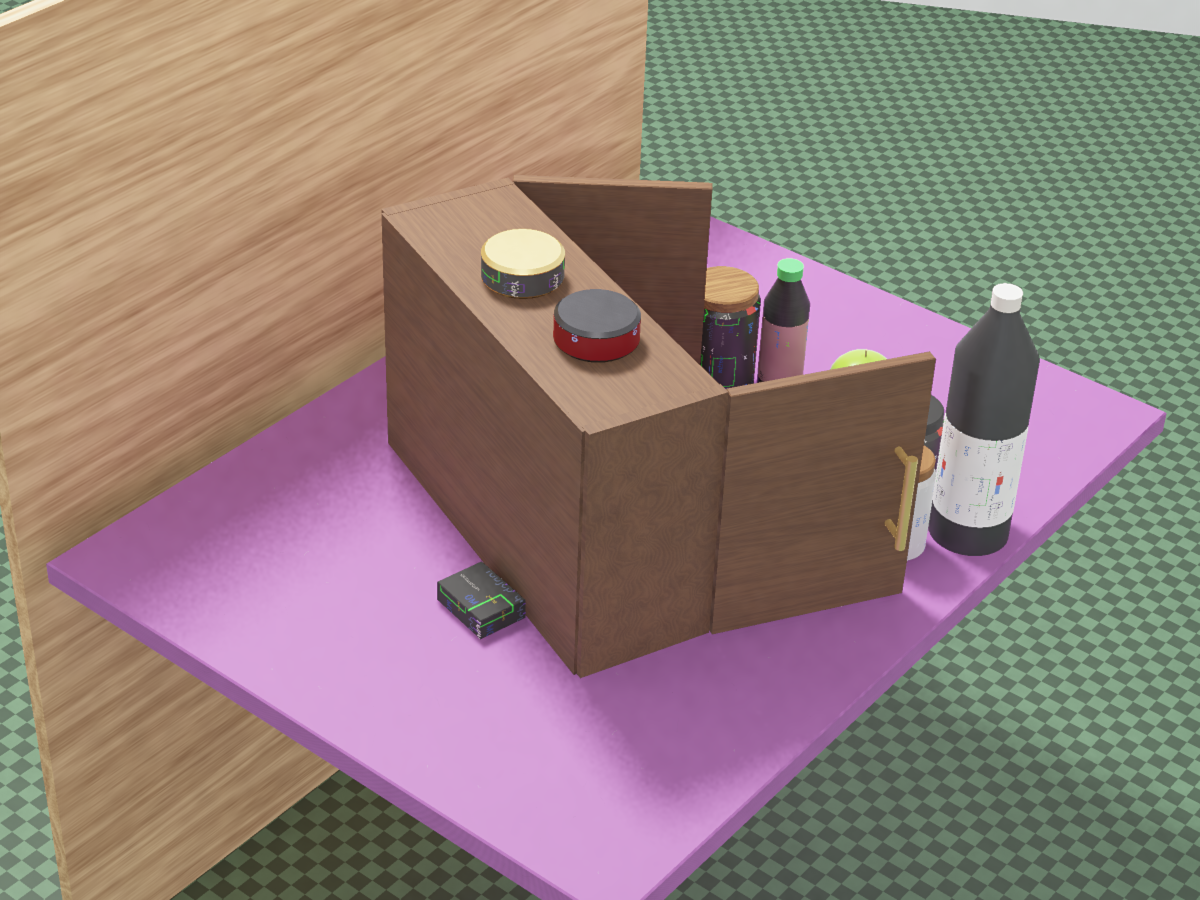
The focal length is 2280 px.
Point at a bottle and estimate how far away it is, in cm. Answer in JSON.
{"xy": [784, 325], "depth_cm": 263.5}
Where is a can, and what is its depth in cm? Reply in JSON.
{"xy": [596, 325], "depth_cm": 219.4}
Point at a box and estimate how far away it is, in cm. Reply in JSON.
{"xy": [481, 600], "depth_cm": 234.3}
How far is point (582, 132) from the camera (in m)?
2.940
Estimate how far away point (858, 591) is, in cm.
238.5
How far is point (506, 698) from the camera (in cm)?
226.4
